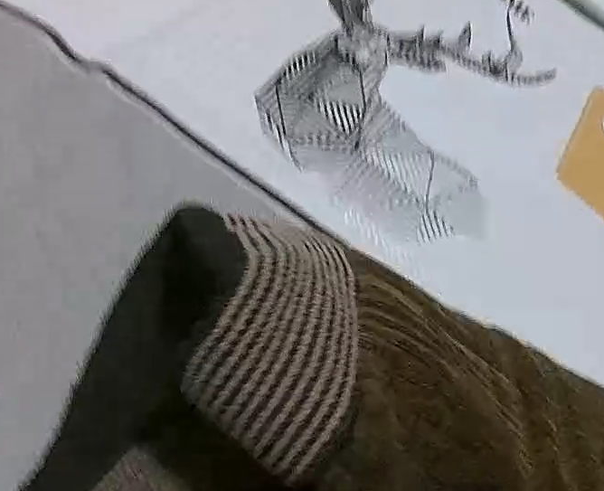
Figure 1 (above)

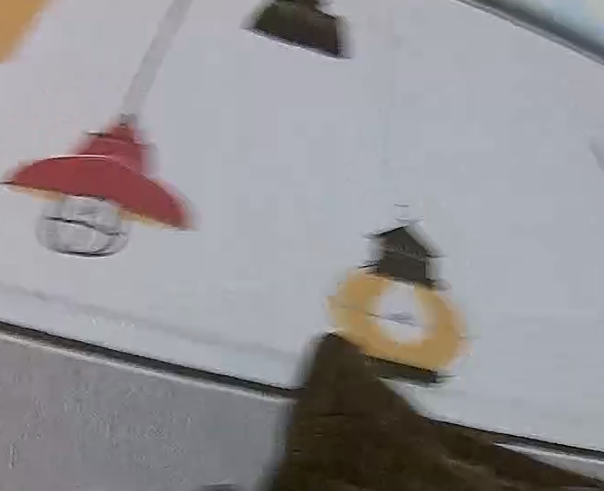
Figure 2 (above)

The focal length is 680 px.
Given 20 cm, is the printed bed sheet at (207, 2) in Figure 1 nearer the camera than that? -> nope
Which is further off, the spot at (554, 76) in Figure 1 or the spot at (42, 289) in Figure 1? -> spot at (554, 76) in Figure 1
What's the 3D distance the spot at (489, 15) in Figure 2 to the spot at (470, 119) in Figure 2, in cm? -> 12.6
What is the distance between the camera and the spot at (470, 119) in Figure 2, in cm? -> 36.7
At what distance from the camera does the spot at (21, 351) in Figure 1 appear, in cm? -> 21.3
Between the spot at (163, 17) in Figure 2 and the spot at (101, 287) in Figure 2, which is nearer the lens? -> spot at (101, 287) in Figure 2
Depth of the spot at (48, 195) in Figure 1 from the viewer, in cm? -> 24.7
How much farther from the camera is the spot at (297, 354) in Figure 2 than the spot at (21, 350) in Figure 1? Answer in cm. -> 3.8
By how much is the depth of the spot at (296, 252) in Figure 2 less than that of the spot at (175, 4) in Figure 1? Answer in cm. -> 4.6
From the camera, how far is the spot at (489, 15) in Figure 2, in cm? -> 44.5
